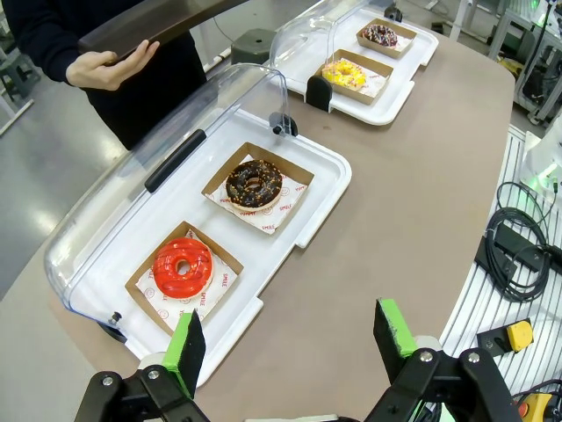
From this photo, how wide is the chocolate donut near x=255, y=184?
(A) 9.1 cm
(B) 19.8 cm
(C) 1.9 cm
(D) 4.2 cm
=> A
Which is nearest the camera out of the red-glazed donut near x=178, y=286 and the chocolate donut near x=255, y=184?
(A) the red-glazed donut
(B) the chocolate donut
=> A
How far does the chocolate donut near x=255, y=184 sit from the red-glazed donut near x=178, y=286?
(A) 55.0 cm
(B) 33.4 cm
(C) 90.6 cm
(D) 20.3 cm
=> D
